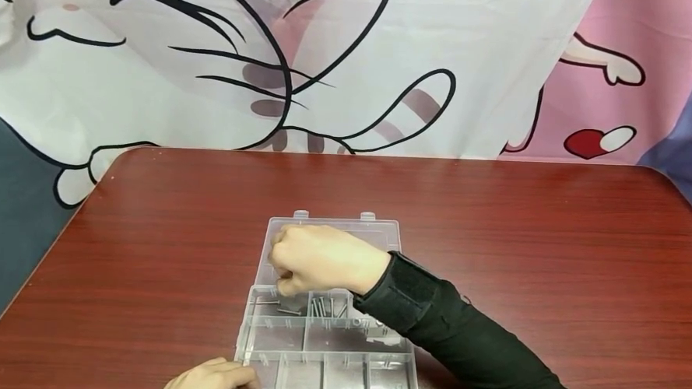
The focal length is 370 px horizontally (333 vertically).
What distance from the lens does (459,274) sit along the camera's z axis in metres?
0.516

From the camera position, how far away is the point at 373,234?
21.96 inches

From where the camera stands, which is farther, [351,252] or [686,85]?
[686,85]

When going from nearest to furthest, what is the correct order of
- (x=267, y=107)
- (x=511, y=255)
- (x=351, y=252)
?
1. (x=351, y=252)
2. (x=511, y=255)
3. (x=267, y=107)

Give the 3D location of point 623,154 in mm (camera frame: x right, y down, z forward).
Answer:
(512, -81, 670)

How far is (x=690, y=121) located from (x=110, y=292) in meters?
0.884

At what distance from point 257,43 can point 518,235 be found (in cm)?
49.9

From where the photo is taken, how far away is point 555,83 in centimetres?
55.3

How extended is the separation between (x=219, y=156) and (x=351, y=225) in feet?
0.975

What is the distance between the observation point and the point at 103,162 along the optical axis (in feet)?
2.101

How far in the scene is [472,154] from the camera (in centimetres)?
68.2

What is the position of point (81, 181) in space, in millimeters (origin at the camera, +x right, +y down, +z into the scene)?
(-401, -22, 575)

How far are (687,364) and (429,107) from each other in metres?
0.493

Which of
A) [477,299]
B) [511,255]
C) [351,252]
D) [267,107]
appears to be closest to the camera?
[351,252]

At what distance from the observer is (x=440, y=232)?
0.573 metres

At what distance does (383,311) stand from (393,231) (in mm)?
251

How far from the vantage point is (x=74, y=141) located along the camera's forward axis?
0.557 metres

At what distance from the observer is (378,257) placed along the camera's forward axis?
1.105ft

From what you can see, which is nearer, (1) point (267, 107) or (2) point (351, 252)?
(2) point (351, 252)

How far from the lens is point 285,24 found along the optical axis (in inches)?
19.41

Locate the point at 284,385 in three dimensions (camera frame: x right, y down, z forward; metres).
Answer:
(-0.066, 0.232, 0.409)

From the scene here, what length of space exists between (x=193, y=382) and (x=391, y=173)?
0.475 metres

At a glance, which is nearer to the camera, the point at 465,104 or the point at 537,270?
the point at 537,270
